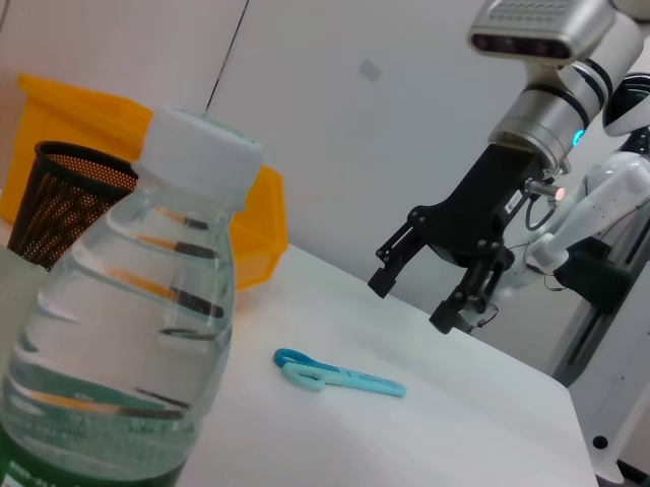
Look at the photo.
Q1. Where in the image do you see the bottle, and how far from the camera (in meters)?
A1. (133, 346), 0.160 m

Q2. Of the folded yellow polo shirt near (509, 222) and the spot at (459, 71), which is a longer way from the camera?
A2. No folded yellow polo shirt in view, so I can't say.

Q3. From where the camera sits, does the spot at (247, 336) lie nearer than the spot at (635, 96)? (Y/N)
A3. Y

